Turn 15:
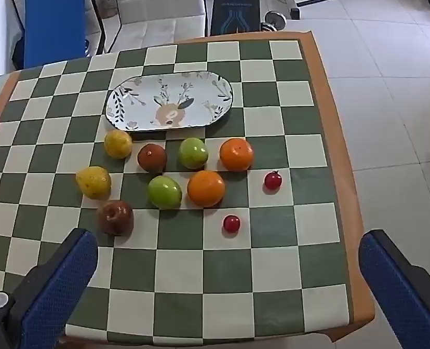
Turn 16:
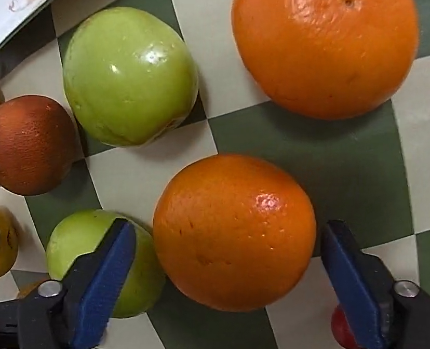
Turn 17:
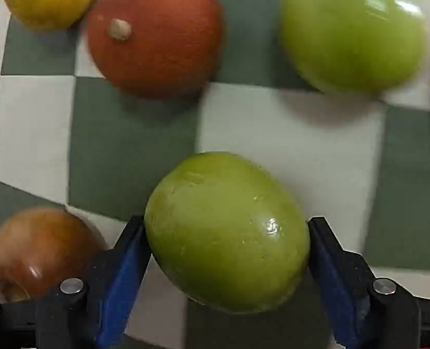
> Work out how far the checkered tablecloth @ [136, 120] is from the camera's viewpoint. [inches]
about 6.1 inches
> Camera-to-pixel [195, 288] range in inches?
about 3.9 inches
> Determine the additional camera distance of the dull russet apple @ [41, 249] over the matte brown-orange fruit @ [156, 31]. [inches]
about 1.3 inches
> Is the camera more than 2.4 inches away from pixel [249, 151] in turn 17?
yep
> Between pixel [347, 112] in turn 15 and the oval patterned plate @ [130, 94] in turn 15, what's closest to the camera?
the oval patterned plate @ [130, 94] in turn 15
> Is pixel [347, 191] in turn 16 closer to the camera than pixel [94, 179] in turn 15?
yep
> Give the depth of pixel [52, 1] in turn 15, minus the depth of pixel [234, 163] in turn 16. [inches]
38.7 inches
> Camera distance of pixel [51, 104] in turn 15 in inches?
about 28.5 inches
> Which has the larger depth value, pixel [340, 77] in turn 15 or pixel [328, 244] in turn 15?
pixel [340, 77] in turn 15
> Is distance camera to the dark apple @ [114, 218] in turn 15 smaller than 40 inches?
yep
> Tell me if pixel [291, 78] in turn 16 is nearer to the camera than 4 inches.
yep
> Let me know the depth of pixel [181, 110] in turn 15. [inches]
about 26.3 inches
